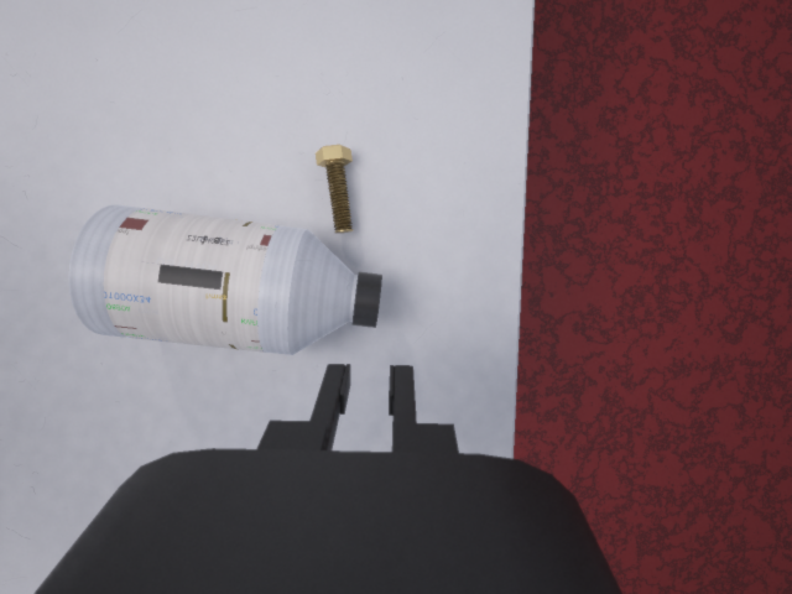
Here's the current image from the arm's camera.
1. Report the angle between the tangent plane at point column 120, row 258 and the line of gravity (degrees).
76°
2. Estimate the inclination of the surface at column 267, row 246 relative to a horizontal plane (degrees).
39°
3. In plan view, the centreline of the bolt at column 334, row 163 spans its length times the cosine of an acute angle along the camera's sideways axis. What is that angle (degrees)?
83°
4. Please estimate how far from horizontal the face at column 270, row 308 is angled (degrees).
12°
